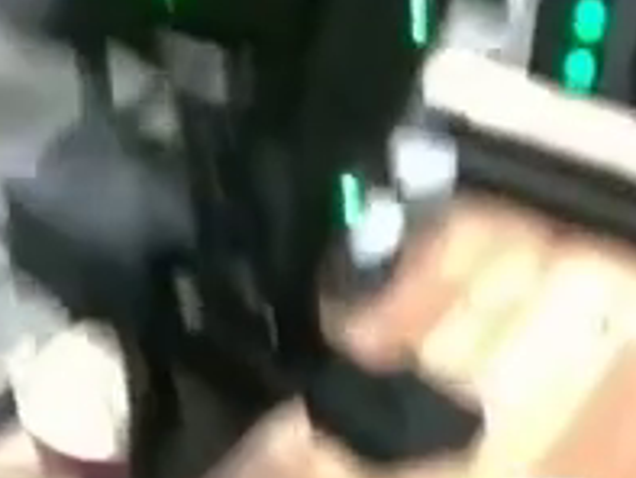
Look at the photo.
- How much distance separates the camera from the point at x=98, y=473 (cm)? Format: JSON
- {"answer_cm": 44.9}
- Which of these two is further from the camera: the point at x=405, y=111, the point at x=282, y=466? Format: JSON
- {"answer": "point at x=282, y=466"}
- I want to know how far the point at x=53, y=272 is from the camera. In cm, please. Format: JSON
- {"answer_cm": 29.3}
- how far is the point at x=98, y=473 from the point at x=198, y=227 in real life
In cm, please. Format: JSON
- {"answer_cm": 19.4}
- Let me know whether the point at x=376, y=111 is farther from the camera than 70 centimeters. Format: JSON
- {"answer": false}
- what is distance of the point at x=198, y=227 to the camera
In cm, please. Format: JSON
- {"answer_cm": 29.5}
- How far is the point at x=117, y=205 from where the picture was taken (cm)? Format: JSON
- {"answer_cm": 29.0}
